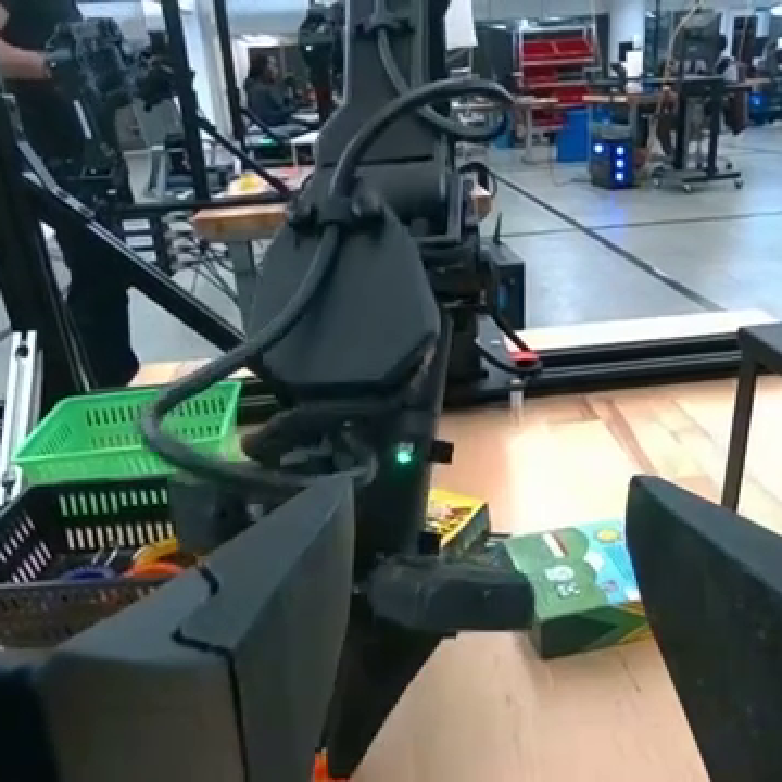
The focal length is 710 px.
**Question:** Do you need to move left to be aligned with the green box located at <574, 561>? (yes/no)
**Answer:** No

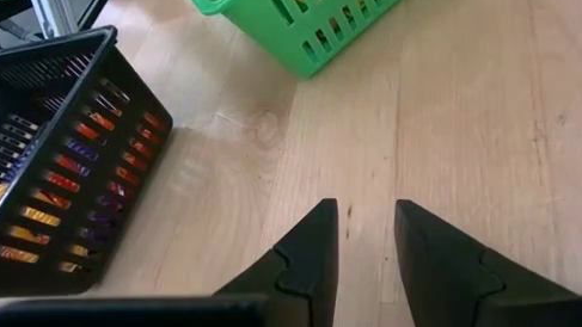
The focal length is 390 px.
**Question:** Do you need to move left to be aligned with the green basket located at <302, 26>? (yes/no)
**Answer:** Yes

